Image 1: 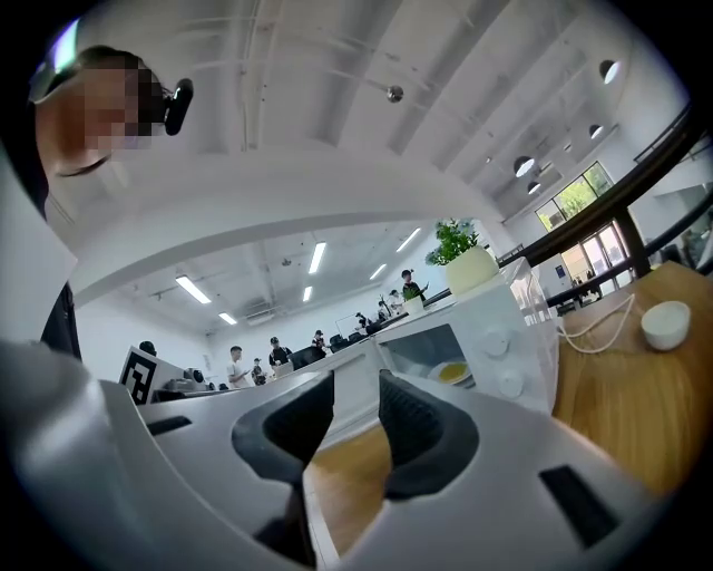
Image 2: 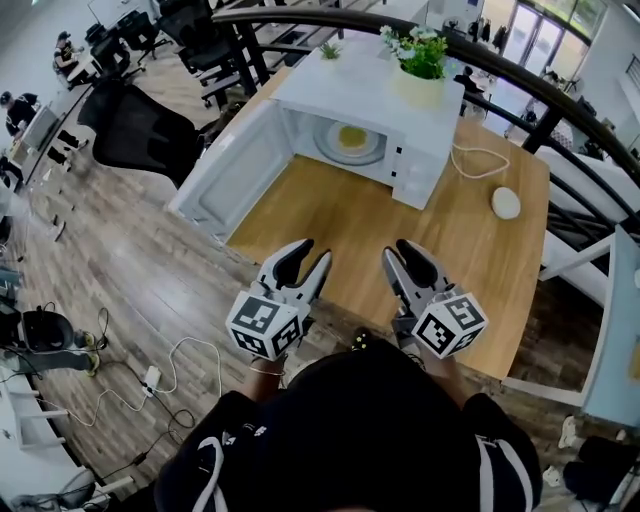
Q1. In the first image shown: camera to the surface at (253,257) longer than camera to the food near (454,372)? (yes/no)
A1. Yes

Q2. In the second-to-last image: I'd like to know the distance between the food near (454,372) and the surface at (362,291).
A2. 4.79 m

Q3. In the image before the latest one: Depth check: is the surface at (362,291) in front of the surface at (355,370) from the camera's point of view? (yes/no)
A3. No

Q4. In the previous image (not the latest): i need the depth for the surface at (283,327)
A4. 4.65 m

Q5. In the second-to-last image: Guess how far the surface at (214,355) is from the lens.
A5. 3.77 m

